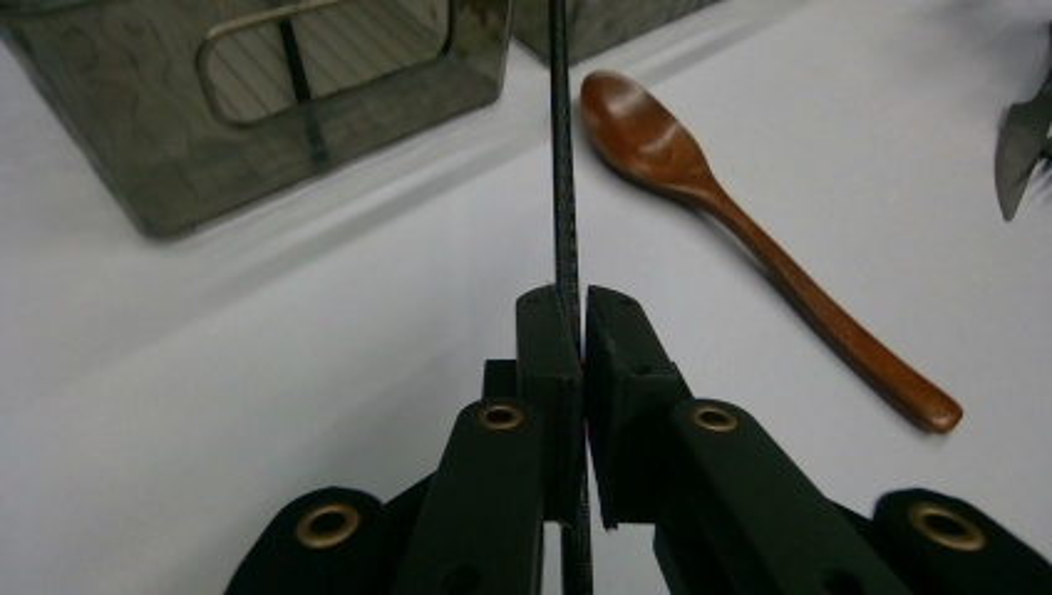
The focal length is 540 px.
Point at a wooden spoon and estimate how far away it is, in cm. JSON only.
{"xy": [745, 234], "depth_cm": 20.5}
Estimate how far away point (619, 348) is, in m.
0.08
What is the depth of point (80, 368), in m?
0.15
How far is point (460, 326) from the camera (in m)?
0.18
